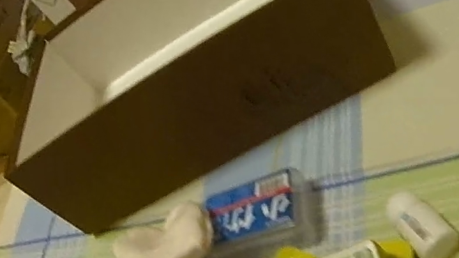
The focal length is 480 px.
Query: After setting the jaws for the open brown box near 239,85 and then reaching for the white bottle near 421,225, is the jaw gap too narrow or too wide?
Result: too wide
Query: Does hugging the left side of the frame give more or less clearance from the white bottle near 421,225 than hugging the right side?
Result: more
